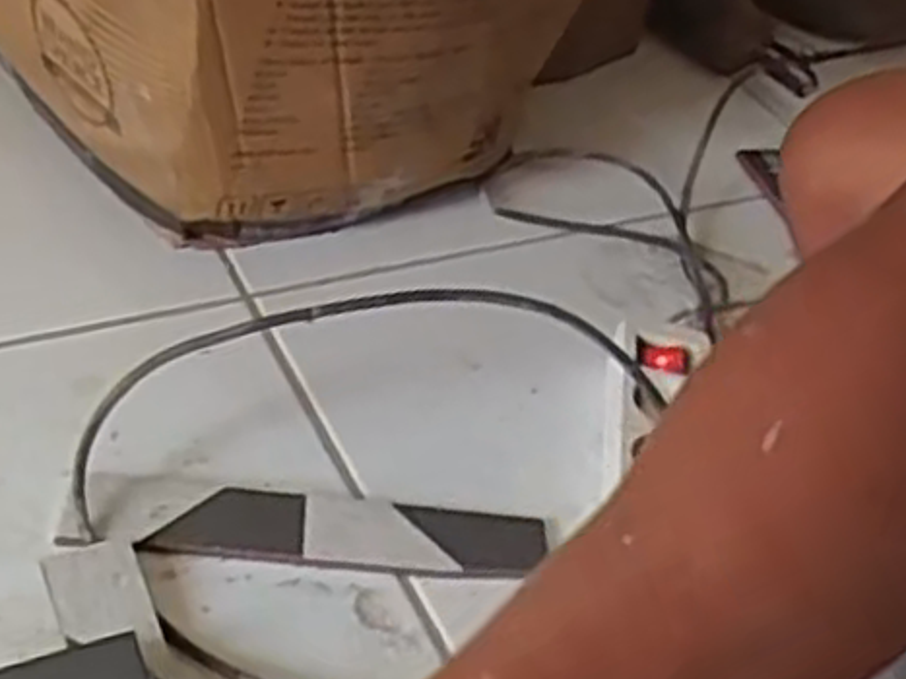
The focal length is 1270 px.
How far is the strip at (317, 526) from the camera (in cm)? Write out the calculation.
Opposite edges: (168, 521), (549, 552)
Physical size ≈ 19.3 cm
Apparent size = sqrt((549 - 168)^2 + (552 - 521)^2) = 382 px
Depth = focal length * physical size / apparent size = 1270 * 19.3 / 382 = 64.2 cm
